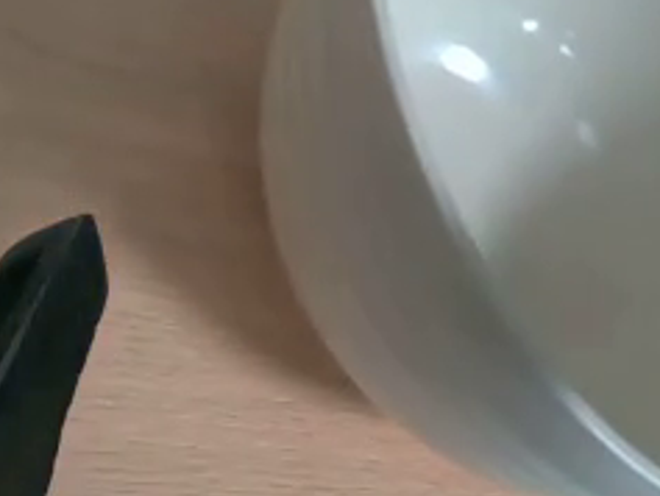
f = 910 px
Input: What is the depth value of the surface at (215, 26)?
a) 0.094 m
b) 0.352 m
c) 0.182 m
Output: c) 0.182 m
Input: What is the depth value of the surface at (366, 296)?
a) 0.027 m
b) 0.136 m
c) 0.046 m
d) 0.079 m
Output: b) 0.136 m
Input: What is the depth value of the surface at (321, 87)?
a) 0.132 m
b) 0.261 m
c) 0.518 m
d) 0.066 m
Output: a) 0.132 m
Input: What is the depth value of the surface at (544, 433)?
a) 0.256 m
b) 0.123 m
Output: b) 0.123 m
